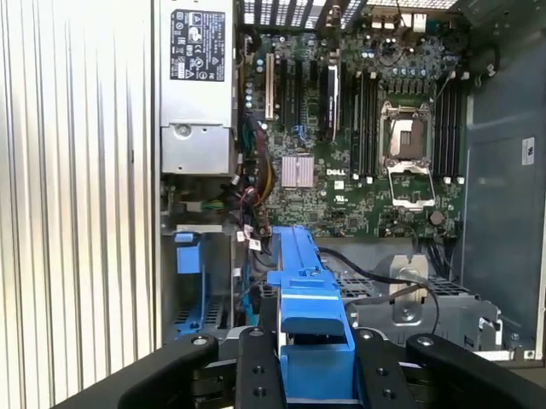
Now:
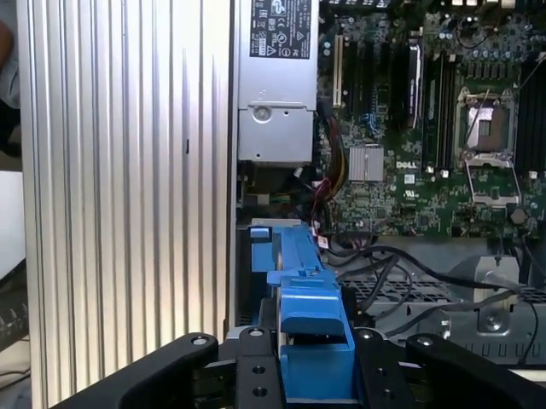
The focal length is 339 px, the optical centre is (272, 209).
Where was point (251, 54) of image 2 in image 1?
[171, 77]
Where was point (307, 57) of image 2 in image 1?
[222, 80]
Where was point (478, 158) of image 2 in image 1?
[400, 166]
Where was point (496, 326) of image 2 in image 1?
[410, 317]
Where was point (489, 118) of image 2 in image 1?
[409, 129]
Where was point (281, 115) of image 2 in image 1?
[200, 132]
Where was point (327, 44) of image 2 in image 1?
[260, 62]
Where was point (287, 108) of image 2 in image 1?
[205, 126]
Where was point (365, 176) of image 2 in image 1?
[297, 183]
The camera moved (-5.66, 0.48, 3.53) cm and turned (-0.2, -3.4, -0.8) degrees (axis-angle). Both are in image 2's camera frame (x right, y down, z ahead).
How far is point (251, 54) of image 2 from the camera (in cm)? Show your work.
In image 1: (171, 77)
Lens distortion: small
Without the rotation = (171, 77) rotated by (0.2, 3.4, 0.8) degrees = (194, 76)
Parallax in x = 194 - 251 = -57 px
Pixels from centre = 194 - 272 = -78 px
Depth = (focal length * move right - pixels from centre * move ahead) / parallax = (339 * (-5.66) - (-78) * 3.53) / (-57) = (-1918.74 - (-275.34)) / (-57) = -1643.4 / (-57) = 28.8 cm
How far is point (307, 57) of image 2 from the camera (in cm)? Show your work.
In image 1: (222, 80)
Lens distortion: small
Without the rotation = (222, 80) rotated by (0.2, 3.4, 0.8) degrees = (244, 79)
Parallax in x = 244 - 307 = -63 px
Pixels from centre = 244 - 272 = -28 px
Depth = (focal length * move right - pixels from centre * move ahead) / parallax = (339 * (-5.66) - (-28) * 3.53) / (-63) = (-1918.74 - (-98.84)) / (-63) = -1819.9 / (-63) = 28.9 cm
